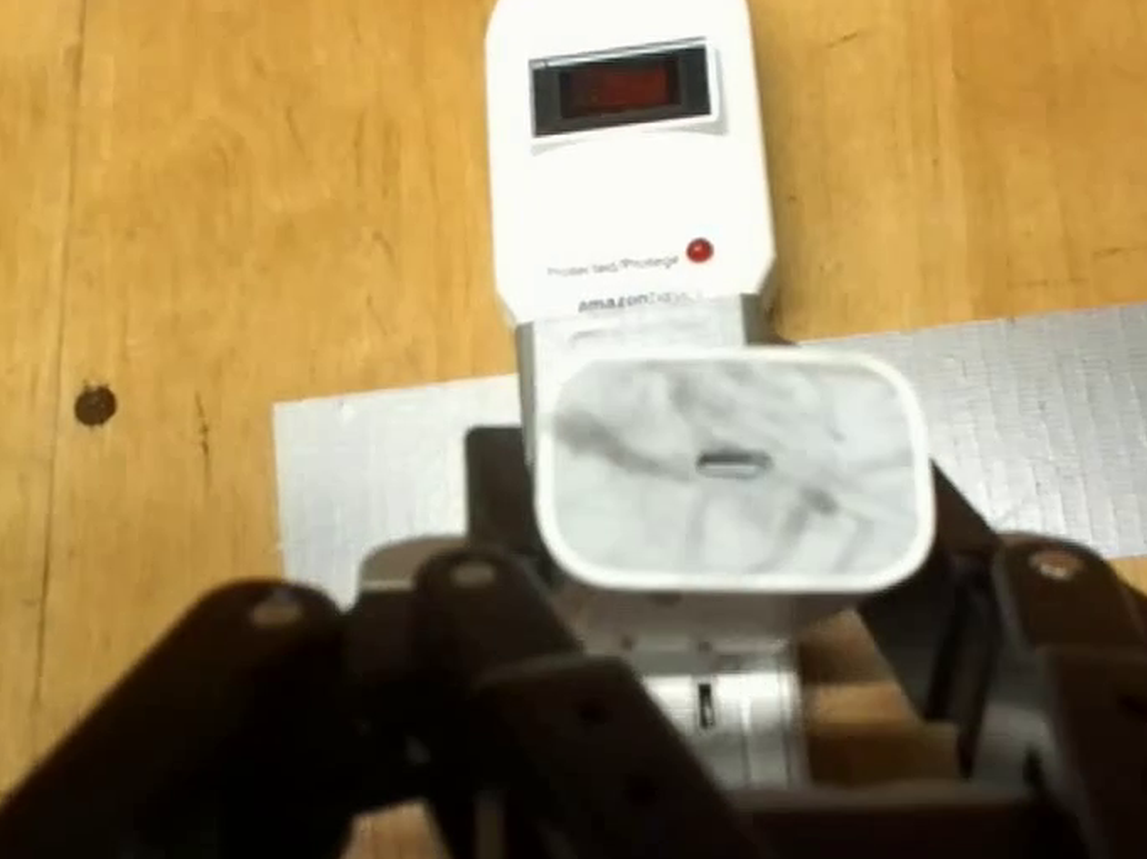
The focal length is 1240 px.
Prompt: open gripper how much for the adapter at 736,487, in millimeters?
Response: 28 millimeters

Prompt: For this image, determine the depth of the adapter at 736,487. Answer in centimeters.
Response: 14.0 centimeters

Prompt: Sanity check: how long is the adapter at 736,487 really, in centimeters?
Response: 4.5 centimeters

